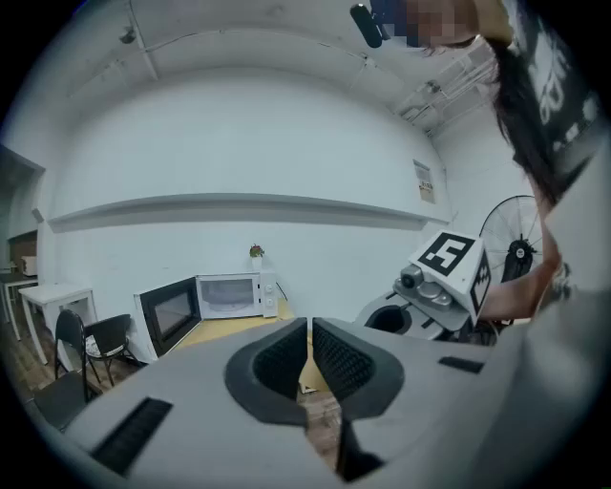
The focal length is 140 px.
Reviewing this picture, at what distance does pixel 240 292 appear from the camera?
887mm

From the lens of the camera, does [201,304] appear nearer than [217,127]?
Yes

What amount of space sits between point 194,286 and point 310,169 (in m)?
1.09

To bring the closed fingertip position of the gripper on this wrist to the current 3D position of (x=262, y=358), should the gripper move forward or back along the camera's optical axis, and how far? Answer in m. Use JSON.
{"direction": "back", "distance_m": 0.053}

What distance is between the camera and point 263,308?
718 mm

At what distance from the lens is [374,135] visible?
1294 millimetres

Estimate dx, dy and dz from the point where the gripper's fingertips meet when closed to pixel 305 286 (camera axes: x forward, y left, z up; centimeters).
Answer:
(102.4, 0.8, -29.0)

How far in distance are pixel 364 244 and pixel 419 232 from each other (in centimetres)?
94.4

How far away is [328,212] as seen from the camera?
1.23 m

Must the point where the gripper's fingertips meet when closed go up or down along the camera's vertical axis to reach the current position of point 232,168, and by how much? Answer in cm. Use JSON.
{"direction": "up", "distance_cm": 58.8}

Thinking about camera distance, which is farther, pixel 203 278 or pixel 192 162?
pixel 192 162

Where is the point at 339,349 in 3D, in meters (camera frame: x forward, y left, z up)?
(0.070, -0.019, -0.060)

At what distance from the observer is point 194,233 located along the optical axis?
93.2 cm

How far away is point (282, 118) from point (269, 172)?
58.9cm

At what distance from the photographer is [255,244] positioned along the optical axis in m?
1.05

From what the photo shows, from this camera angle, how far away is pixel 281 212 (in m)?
1.12

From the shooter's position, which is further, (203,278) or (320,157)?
(320,157)

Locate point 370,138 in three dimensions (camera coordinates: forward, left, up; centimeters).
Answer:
(126.9, -69.5, 112.4)

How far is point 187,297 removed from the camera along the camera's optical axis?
553 millimetres

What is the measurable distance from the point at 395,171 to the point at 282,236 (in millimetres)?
1383

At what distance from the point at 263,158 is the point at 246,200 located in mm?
343

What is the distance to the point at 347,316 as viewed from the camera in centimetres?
122.6

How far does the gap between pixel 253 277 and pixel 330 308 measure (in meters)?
0.78

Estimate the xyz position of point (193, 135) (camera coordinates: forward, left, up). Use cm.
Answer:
(81.9, 91.0, 87.9)

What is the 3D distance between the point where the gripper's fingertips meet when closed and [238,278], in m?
0.71

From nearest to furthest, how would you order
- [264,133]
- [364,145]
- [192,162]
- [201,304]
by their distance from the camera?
[201,304], [192,162], [264,133], [364,145]

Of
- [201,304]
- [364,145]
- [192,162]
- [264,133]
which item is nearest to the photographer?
[201,304]
